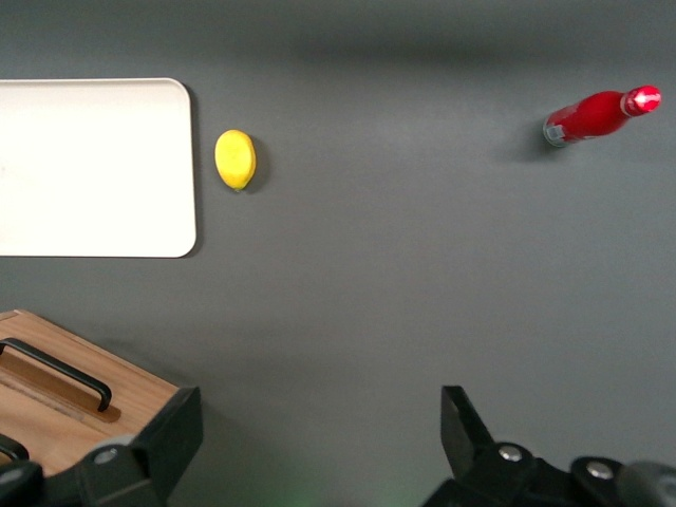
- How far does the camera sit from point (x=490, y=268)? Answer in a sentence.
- Along the camera's viewing axis, point (x=490, y=268) is 63.0 cm out.
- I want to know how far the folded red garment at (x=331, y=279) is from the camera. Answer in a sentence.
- No folded red garment in view, so I can't say.
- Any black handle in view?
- yes
